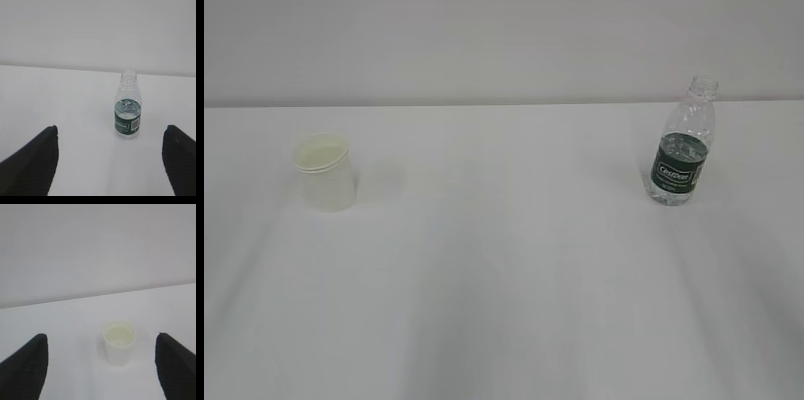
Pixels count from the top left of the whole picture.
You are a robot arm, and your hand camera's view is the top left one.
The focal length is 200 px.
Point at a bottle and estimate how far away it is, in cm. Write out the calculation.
Pixel: (128, 106)
Edges: (114, 104), (141, 104)
Size in the image = 141 - 114 = 27 px
True size ≈ 5.6 cm
Distance = focal length · true size / size in the image = 200 · 5.6 / 27 = 41.5 cm
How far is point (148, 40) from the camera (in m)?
0.60
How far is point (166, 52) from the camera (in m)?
0.62
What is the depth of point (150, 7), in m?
0.53
